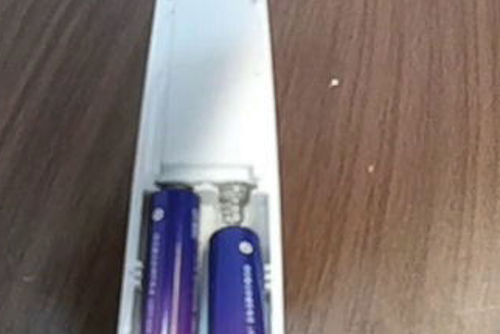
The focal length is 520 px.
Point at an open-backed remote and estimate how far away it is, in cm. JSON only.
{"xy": [211, 58], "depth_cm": 12.0}
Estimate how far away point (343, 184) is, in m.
0.127
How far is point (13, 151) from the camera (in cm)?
14.4
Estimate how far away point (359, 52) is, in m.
0.153
